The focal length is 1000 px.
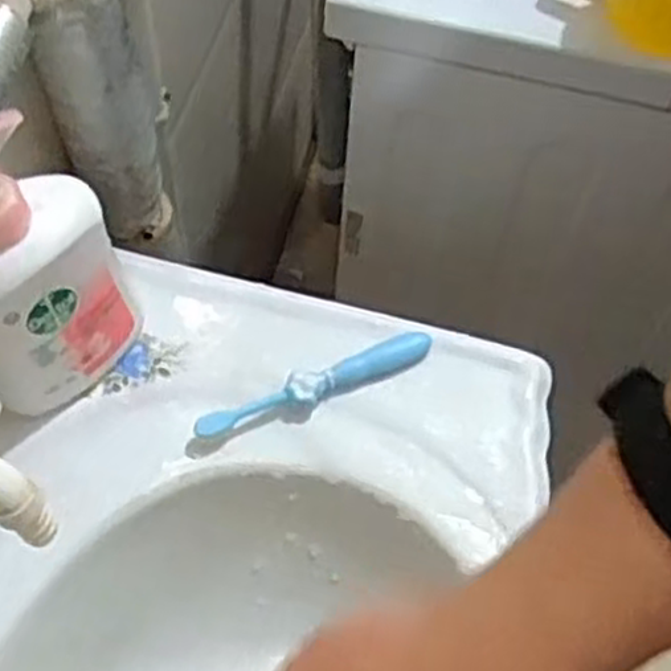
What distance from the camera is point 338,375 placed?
569 millimetres

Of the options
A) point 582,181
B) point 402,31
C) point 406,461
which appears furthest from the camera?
point 582,181

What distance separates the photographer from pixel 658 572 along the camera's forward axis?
0.314 metres

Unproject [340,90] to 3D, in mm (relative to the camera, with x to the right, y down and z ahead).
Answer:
(4, -183, 737)

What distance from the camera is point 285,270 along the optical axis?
1.606 metres

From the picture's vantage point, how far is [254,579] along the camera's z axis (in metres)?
0.601

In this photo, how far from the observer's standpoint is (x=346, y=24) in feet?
2.078

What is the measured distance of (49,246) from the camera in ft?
1.613

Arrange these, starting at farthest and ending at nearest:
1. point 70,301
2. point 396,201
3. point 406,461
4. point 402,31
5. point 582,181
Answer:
1. point 396,201
2. point 582,181
3. point 402,31
4. point 406,461
5. point 70,301

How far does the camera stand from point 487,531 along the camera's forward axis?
0.538 m

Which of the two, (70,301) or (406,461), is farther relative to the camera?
(406,461)

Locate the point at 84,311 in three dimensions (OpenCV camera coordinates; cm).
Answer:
(-13.5, -1.3, 53.1)

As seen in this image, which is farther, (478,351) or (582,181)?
(582,181)

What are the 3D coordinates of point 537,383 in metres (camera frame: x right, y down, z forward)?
(0.116, 0.027, 0.578)

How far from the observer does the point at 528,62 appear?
0.619 meters

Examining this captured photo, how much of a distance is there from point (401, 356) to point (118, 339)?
16.3 centimetres

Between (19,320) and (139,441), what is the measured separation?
0.369ft

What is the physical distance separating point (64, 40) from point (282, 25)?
90.6 cm

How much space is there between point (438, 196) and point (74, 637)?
402 millimetres

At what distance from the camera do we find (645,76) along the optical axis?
60.6cm

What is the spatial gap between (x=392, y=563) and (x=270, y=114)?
0.976 m

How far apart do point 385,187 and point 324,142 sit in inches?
2.90

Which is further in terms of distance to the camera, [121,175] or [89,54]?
[121,175]
